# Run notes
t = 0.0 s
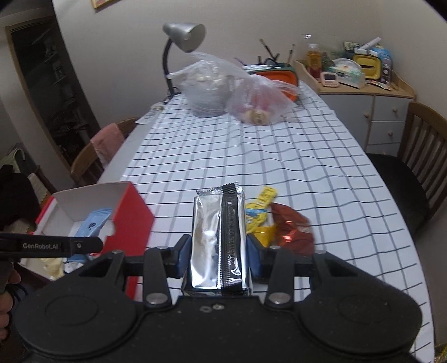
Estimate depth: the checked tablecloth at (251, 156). Depth: 508 mm.
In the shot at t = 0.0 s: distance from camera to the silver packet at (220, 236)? Approximately 130 mm.
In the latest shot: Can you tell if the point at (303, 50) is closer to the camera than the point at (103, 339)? no
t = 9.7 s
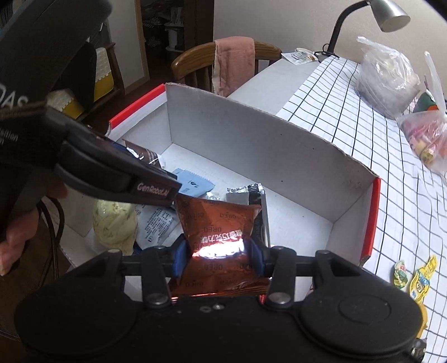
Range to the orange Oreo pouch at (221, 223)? Roughly 134 mm.
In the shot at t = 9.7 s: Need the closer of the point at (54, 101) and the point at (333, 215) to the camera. Closer: the point at (333, 215)
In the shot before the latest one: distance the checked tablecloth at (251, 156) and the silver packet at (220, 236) They're about 402 mm apart.
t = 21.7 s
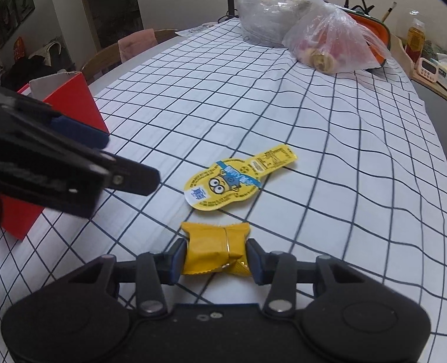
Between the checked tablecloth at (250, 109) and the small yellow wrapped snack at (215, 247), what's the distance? About 222 mm, straight-line.
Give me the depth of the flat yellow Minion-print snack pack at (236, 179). Looks like 205 mm.
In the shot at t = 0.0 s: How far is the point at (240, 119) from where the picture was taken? It's about 645 mm away.
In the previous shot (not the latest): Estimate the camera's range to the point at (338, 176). It's 199 mm away.
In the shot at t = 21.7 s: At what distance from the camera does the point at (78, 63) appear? Looks like 1466 mm.
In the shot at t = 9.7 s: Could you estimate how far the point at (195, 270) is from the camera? The point at (195, 270) sits about 118 mm away.
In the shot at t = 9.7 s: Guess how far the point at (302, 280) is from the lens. I'd estimate 205 mm.
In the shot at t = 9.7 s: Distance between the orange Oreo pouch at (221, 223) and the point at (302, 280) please 142 mm or so.
